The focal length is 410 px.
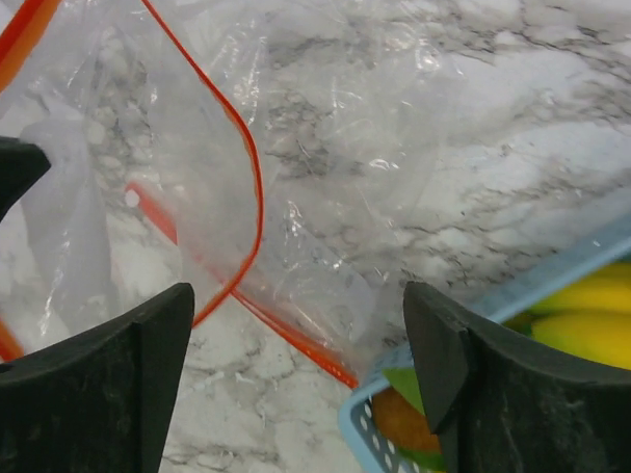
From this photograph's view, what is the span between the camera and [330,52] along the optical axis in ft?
1.052

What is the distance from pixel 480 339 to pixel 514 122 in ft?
0.828

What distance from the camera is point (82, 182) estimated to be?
1.275ft

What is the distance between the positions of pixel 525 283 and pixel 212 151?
263 mm

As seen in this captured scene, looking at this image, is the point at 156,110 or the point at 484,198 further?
the point at 156,110

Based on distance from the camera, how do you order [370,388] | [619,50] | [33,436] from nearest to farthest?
[33,436]
[370,388]
[619,50]

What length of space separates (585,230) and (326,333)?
0.685 feet

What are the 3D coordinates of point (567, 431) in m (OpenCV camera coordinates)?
(0.036, 0.028, 0.057)

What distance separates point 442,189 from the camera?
1.015 feet

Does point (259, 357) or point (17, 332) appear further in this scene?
point (17, 332)

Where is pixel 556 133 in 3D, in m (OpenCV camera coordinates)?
(0.171, -0.073, 0.287)

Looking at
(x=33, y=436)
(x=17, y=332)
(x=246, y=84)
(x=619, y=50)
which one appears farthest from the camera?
(x=17, y=332)

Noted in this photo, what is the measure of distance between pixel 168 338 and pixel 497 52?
0.292 meters

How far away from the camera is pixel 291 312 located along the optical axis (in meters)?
0.348

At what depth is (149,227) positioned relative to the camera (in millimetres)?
375

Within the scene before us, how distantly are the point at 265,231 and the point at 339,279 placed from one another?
2.92 inches

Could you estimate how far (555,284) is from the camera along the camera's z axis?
0.220 meters

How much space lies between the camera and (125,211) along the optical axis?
380 mm

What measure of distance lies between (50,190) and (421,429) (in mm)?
394

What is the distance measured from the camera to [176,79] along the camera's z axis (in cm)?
35.5

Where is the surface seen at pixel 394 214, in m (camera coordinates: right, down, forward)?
(0.062, -0.017, 0.320)

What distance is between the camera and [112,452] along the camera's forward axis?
0.089 m

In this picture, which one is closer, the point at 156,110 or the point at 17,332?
the point at 156,110
